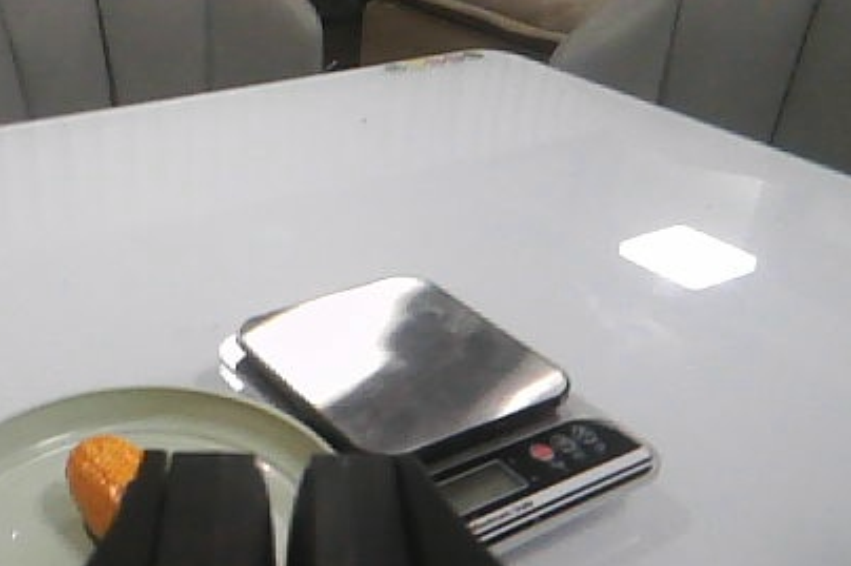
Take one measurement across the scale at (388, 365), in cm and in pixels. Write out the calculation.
Actual size ≈ 19.4 cm
Opposite edges: (295, 305), (592, 501)
Size in the image = √((592 - 295)² + (501 - 305)²) = 356 px
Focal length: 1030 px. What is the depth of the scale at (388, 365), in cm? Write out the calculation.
Depth = focal length × actual size / size in the image = 1030 × 19.4 / 356 = 56.1 cm
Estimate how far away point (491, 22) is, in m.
1.843
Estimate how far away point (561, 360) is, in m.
0.624
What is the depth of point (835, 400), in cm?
60.0
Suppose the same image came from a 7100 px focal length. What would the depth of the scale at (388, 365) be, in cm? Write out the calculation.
Depth = focal length × actual size / size in the image = 7100 × 19.4 / 356 = 386.9 cm
